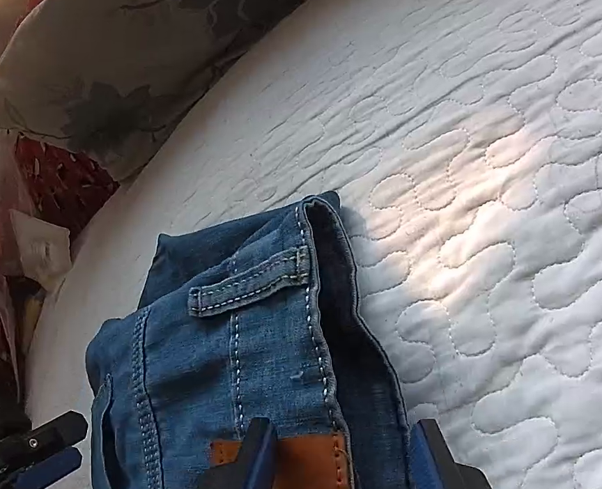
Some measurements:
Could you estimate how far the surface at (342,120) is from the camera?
245mm
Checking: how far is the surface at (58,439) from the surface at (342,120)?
250mm
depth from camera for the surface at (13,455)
171mm
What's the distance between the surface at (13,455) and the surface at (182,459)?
108mm
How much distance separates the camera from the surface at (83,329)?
472mm
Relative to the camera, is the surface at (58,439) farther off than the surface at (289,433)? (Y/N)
Y
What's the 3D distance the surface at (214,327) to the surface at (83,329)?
390mm
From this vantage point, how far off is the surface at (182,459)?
159mm
